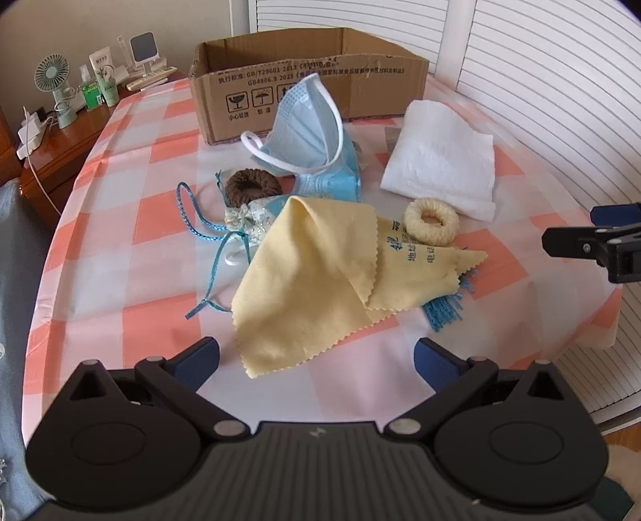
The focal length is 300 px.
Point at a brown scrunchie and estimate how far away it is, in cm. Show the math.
Position in the image: (253, 185)
Edges: (224, 193), (276, 177)
Apparent size = sqrt((276 - 224)^2 + (193 - 177)^2) = 54 px
Actual size: about 4.1 cm
Depth = focal length * actual size / apparent size = 300 * 4.1 / 54 = 22.8 cm
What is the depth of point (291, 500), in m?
0.039
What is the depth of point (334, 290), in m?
0.172
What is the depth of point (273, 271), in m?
0.162
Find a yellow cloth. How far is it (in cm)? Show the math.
Position in the image: (317, 277)
Edges: (312, 198), (372, 325)
Apparent size = sqrt((372 - 312)^2 + (325 - 198)^2) = 140 px
Actual size: about 7.8 cm
Depth = focal length * actual size / apparent size = 300 * 7.8 / 140 = 16.7 cm
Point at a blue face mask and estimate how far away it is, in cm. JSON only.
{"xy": [313, 136], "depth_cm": 16.2}
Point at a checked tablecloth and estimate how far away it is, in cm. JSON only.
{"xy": [132, 225], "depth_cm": 21.3}
